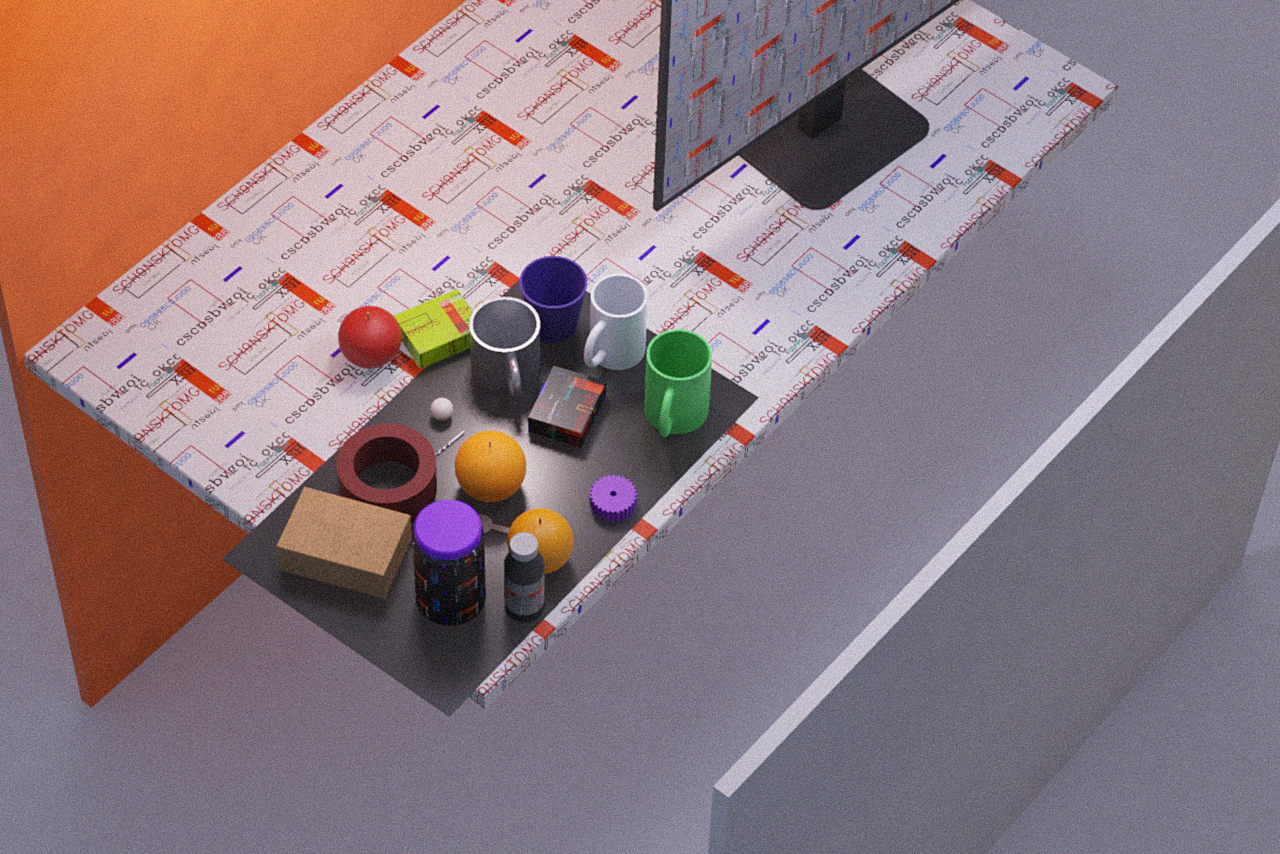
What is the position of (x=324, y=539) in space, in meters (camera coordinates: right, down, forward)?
(-0.354, 0.126, 3.517)

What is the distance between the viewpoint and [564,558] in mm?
3522

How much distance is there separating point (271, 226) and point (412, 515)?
0.486 meters

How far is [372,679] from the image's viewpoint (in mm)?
4376

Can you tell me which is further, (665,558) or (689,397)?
(665,558)

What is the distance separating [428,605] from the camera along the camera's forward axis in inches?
137.04

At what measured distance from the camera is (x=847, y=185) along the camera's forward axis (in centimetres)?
391.2

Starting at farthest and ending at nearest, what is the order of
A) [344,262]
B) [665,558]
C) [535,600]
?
[665,558] > [344,262] > [535,600]

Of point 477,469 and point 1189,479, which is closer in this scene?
point 477,469

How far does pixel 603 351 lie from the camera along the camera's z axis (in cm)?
371.5

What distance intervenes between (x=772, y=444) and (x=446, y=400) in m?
1.063

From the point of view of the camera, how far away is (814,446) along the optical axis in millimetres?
4643

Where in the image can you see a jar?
(449, 563)

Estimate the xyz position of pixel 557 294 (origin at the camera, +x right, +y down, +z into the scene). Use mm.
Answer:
(-99, -160, 3774)

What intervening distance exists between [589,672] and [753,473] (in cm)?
42.5

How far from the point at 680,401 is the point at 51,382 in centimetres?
75.3

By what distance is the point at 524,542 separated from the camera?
3.430 metres

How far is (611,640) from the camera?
174.23 inches

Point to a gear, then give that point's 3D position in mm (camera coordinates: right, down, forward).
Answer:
[613,498], at (-30, 82, 3597)
